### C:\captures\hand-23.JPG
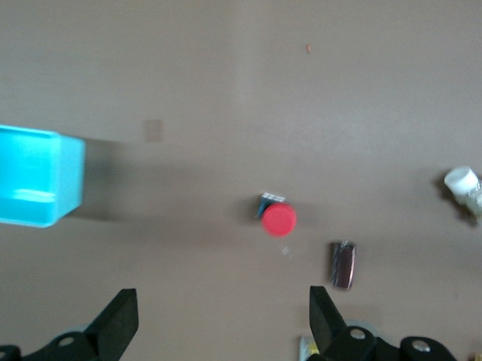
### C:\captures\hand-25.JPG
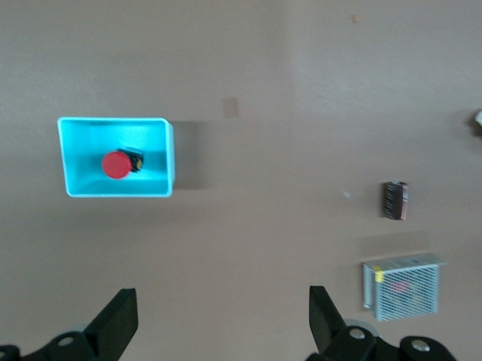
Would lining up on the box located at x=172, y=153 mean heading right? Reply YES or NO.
NO.

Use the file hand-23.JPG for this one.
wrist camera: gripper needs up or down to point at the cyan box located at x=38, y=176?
up

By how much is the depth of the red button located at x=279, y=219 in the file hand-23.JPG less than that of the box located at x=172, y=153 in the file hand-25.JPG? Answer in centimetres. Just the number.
9.6

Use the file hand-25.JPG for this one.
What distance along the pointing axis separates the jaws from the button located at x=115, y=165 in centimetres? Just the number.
22.7

